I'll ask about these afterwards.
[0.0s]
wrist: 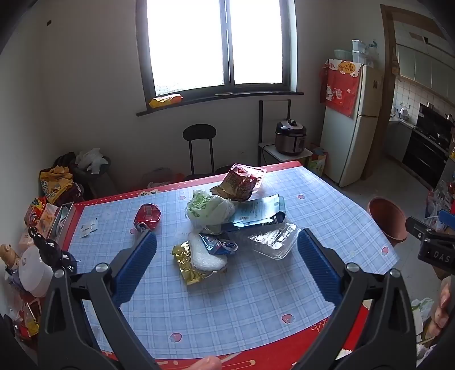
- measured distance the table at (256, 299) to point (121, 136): 1.346 metres
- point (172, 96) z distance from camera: 1.166 metres
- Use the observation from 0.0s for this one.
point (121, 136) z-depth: 1.136 metres
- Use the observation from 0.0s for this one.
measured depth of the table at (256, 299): 0.342 metres
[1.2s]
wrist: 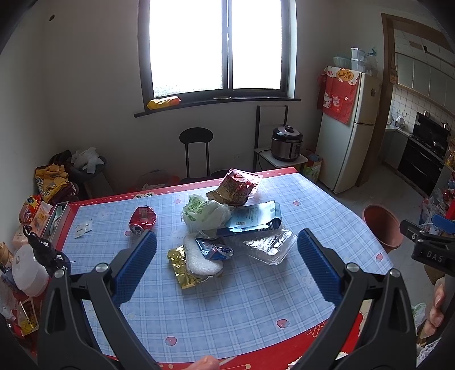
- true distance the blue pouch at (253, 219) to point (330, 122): 1.648 metres
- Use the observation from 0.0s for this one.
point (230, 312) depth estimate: 0.319 metres
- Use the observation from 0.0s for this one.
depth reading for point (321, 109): 1.708 metres
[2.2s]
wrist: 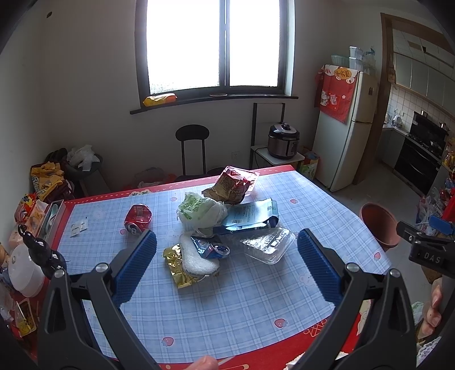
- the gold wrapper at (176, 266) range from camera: 0.391 metres
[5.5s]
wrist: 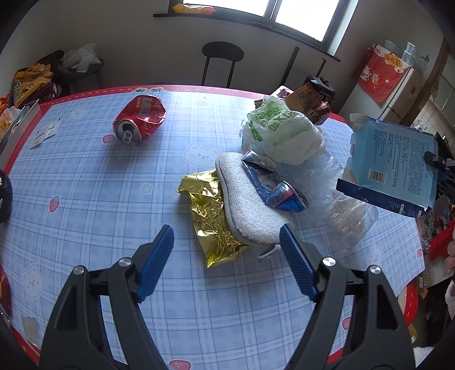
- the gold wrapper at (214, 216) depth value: 0.205 metres
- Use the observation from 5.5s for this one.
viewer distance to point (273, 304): 0.176 metres
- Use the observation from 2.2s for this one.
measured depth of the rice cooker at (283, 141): 1.355 metres
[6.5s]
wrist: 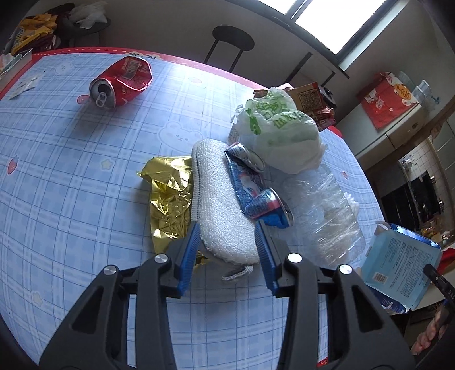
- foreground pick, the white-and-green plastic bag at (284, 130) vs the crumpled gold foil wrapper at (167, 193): the crumpled gold foil wrapper
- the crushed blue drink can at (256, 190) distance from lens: 0.195 metres
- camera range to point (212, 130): 0.263 metres
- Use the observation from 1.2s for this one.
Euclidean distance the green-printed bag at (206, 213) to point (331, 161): 1.724 metres
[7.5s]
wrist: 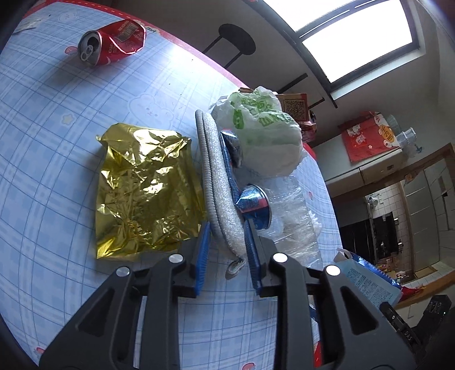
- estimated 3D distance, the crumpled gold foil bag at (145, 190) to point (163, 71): 0.219 metres
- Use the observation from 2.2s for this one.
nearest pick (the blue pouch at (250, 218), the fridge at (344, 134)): the blue pouch
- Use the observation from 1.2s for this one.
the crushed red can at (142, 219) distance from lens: 0.518 metres
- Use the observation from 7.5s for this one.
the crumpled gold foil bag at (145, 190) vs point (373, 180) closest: the crumpled gold foil bag at (145, 190)
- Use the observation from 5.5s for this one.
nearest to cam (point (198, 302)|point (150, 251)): point (150, 251)
